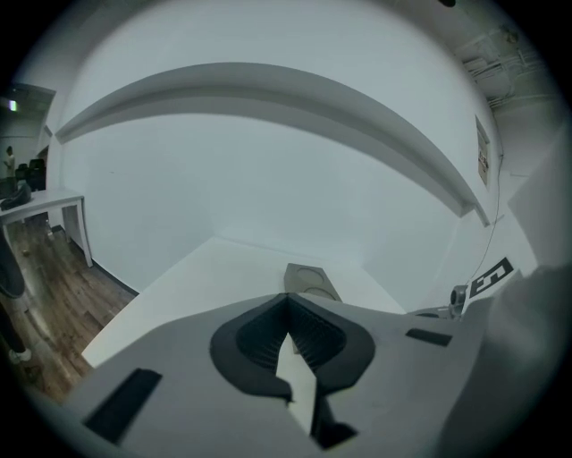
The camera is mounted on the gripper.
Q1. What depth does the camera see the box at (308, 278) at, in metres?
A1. Approx. 0.369 metres

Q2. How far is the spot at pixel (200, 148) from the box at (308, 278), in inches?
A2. Approx. 27.4 inches

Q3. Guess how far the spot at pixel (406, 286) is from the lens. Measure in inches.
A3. Approx. 30.4 inches

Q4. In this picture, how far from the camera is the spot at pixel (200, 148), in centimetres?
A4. Approx. 49.8 centimetres

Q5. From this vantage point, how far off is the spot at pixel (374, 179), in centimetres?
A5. Approx. 56.9 centimetres

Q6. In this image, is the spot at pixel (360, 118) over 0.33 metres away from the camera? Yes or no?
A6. Yes

